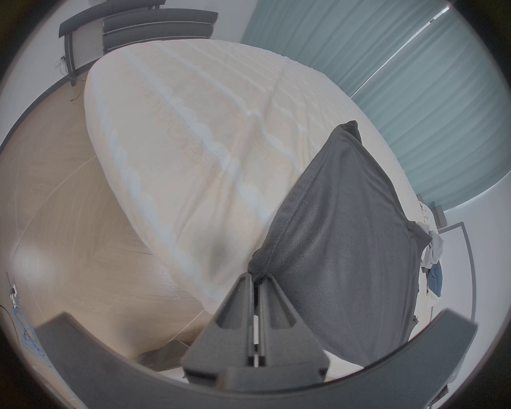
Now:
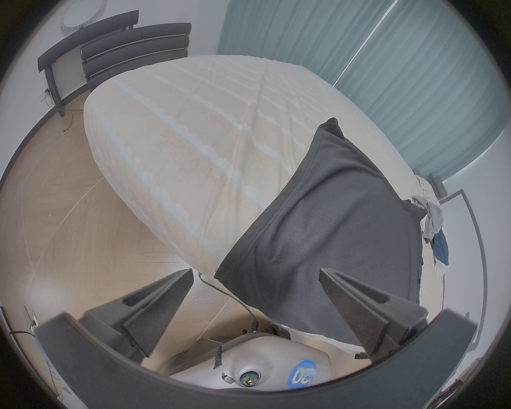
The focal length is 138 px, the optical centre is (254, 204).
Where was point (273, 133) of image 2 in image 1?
[287, 126]
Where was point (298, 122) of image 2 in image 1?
[315, 122]
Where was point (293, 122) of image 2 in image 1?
[310, 120]
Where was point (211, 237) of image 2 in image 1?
[184, 247]
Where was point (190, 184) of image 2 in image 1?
[169, 169]
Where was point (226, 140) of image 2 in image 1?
[228, 123]
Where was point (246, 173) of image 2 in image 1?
[246, 167]
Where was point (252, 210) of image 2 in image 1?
[248, 218]
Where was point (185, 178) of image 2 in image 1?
[164, 161]
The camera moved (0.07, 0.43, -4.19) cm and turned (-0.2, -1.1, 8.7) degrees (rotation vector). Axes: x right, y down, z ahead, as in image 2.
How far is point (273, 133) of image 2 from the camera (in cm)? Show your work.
Same point in image 1: (287, 126)
Lens distortion: too large to triangulate
Estimated depth ≈ 21.6 cm
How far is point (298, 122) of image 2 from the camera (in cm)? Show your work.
Same point in image 1: (315, 122)
Lens distortion: too large to triangulate
Estimated depth ≈ 26.5 cm
